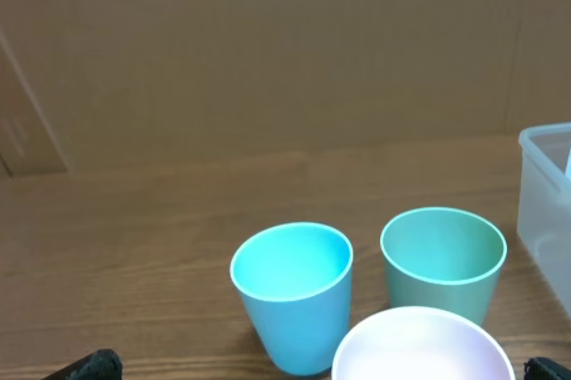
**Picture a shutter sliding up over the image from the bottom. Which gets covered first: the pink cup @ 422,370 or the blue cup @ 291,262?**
The pink cup

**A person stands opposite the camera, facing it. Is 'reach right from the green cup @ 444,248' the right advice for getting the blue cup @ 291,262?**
Yes

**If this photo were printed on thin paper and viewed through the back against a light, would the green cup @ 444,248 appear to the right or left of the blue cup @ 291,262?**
Left

